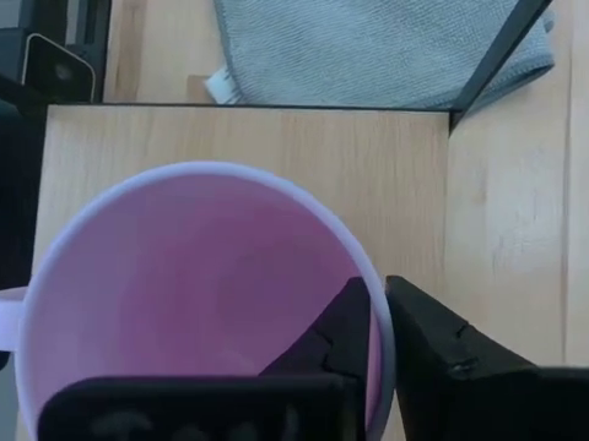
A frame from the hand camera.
(1) What's the z-distance of the pale shelf board at pixel (247, 135) from the camera, in inches? A rough figure will do. Just the number.
Solution: 7
(2) What's the camera's distance to pixel (44, 208), in inches? A rough figure will do. Just the number.
Solution: 8
(3) From the camera's point of view, is pixel (539, 163) more than 4 inches away?
Solution: Yes
(4) pixel (104, 174) further than 10 inches from cam
Solution: No
